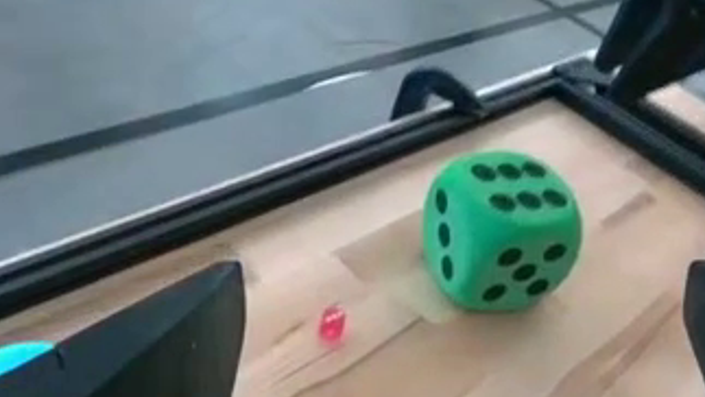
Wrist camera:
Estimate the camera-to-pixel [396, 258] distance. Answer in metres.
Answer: The depth is 0.489 m.
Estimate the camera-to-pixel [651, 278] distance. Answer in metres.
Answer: The depth is 0.522 m.
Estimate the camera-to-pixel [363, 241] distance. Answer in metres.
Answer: The depth is 0.497 m.
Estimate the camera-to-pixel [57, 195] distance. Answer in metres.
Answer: The depth is 1.663 m.
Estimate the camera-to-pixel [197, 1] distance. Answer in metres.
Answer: The depth is 2.519 m.
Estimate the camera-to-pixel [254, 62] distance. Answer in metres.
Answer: The depth is 2.267 m.
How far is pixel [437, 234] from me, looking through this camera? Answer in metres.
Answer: It's roughly 0.466 m from the lens.
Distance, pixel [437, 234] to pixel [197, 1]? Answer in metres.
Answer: About 2.259 m apart.
